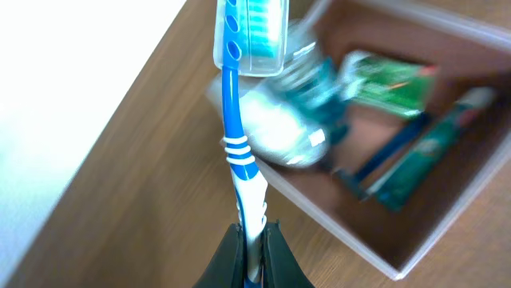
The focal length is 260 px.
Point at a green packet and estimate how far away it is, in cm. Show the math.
Position in the image: (386, 83)
Edges: (380, 108), (390, 59)
Size in the image = sqrt((390 - 380)^2 + (108 - 59)^2) = 50 px
Real size ≈ 5.4 cm
Distance = focal length * real size / size in the image = 260 * 5.4 / 50 = 28.1 cm
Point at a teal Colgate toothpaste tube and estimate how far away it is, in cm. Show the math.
Position in the image: (394, 187)
Edges: (381, 202), (493, 90)
Size in the image = sqrt((493 - 381)^2 + (202 - 90)^2) = 158 px
Real size ≈ 15.0 cm
Distance = focal length * real size / size in the image = 260 * 15.0 / 158 = 24.7 cm
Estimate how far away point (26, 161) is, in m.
0.41
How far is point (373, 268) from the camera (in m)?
0.27
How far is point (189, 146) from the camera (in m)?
0.40
